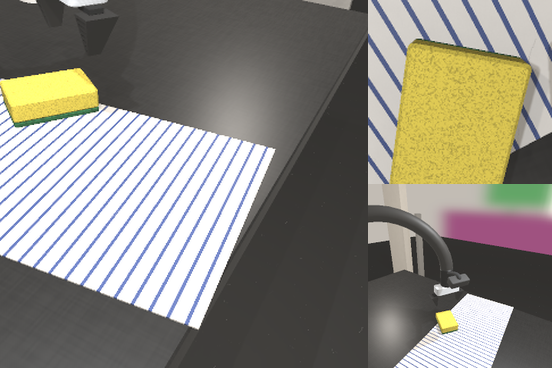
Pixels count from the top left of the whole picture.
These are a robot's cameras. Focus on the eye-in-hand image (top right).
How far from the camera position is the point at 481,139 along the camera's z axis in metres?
0.197

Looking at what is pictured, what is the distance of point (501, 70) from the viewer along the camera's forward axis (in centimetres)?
18.9

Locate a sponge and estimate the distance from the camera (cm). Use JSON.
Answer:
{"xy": [455, 130], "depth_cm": 19.6}

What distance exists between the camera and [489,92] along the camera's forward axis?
0.627ft

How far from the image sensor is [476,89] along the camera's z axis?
0.191 metres

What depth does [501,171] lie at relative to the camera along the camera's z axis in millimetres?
202
